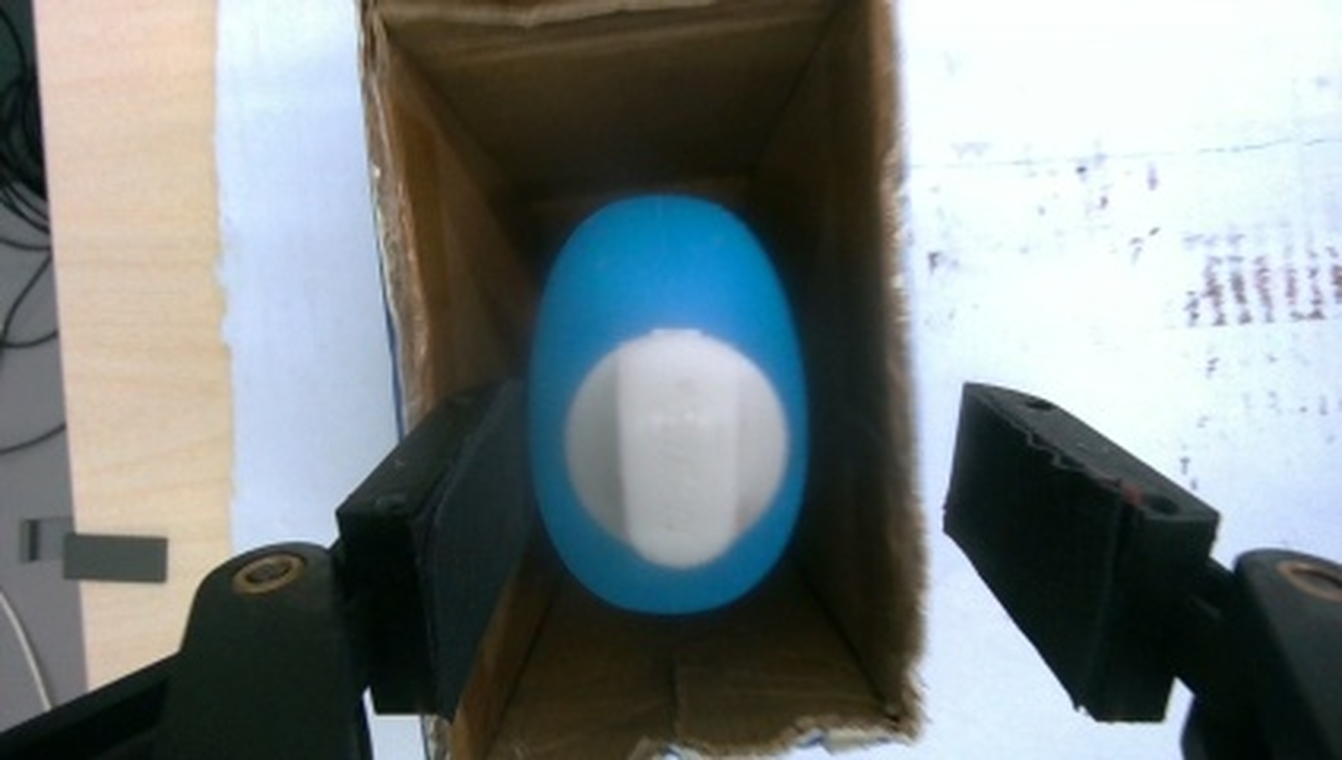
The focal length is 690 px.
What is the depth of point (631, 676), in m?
0.167
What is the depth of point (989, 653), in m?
0.300
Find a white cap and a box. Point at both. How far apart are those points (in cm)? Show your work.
White cap: at (678, 425), depth ~ 9.4 cm
Box: at (561, 102), depth ~ 17.8 cm
Offset across the image ~ 8.4 cm
Depth offset = 17.8 - 9.4 = 8.4 cm
Straight-line distance = sqrt(offset across the image**2 + depth offset**2) = sqrt(8.4**2 + 8.4**2) = 11.9 cm
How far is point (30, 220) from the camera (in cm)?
92.1
